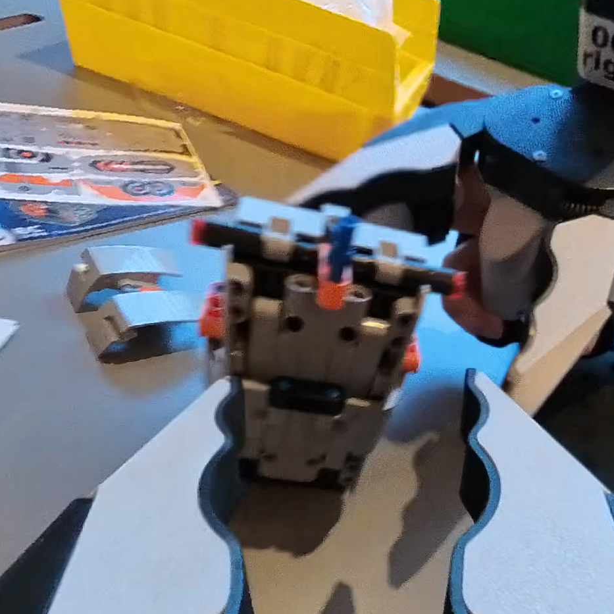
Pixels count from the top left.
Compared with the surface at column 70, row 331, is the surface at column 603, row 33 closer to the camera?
Yes.
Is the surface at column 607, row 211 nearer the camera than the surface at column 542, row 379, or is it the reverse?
The surface at column 542, row 379.
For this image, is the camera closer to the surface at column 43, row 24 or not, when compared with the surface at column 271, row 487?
No.
